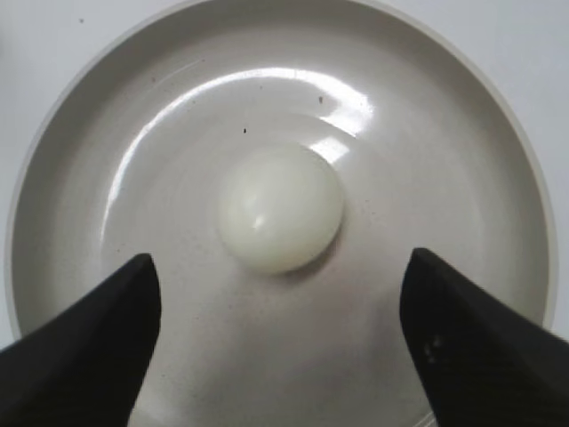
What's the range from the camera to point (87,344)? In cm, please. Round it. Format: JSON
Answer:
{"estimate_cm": 8}
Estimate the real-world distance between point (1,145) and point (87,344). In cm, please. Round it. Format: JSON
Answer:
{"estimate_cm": 18}
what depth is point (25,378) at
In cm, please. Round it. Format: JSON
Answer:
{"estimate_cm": 7}
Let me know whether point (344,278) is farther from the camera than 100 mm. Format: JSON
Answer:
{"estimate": true}
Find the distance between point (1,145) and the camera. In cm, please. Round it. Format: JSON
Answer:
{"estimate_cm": 22}
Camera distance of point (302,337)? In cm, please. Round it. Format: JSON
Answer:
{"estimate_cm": 18}
